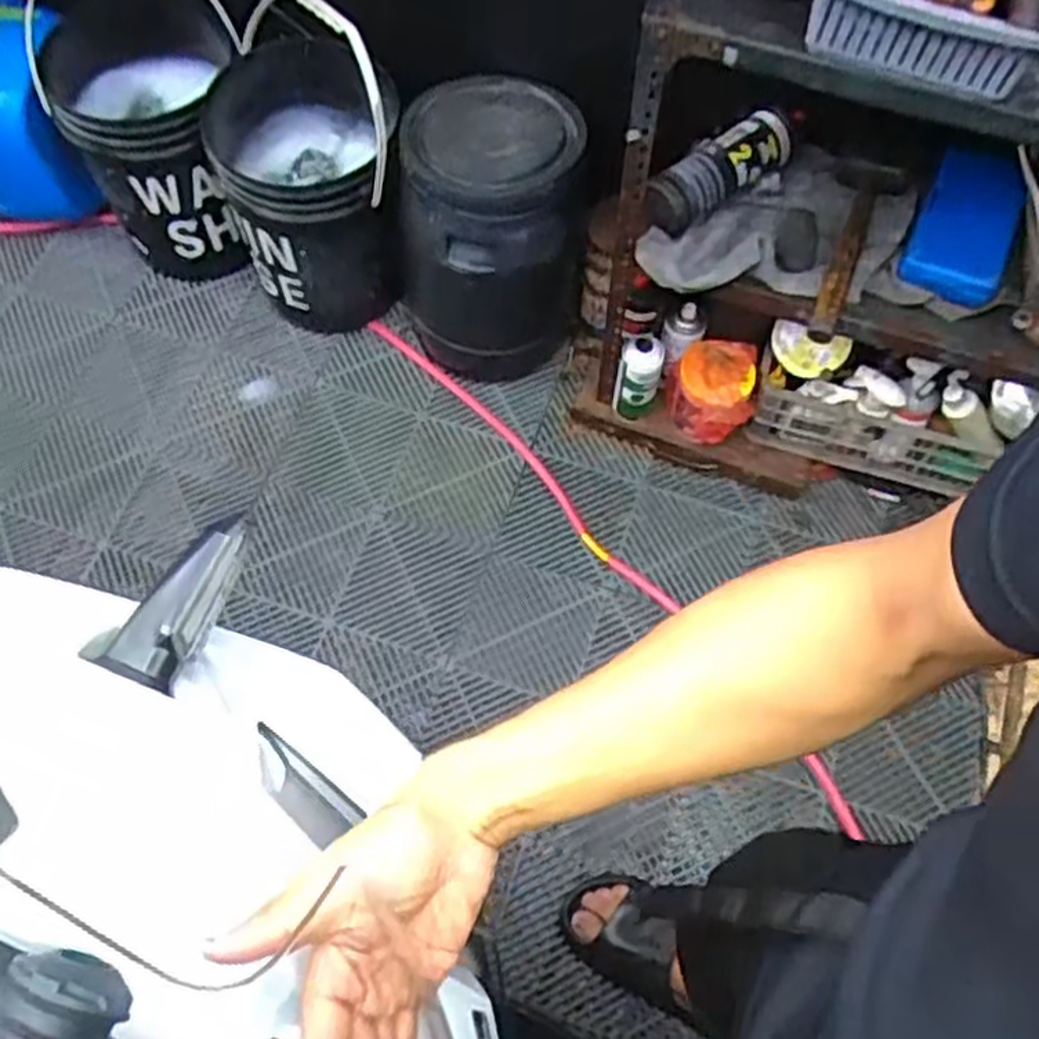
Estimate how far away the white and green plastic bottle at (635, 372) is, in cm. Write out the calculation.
Edge pixels: (647, 334), (630, 420)
Physical span: about 14.0 cm
Span in pixels = sqrt((647 - 630)^2 + (420 - 334)^2) = 88 px
Focal length: about 910 px
Distance = focal length * physical span / span in pixels = 910 * 14.0 / 88 = 144.8 cm
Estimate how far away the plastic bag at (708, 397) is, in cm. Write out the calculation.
Edge pixels: (713, 338), (713, 444)
Physical span: about 17.0 cm
Span in pixels = 444 - 338 = 106 px
Distance = focal length * physical span / span in pixels = 910 * 17.0 / 106 = 145.9 cm
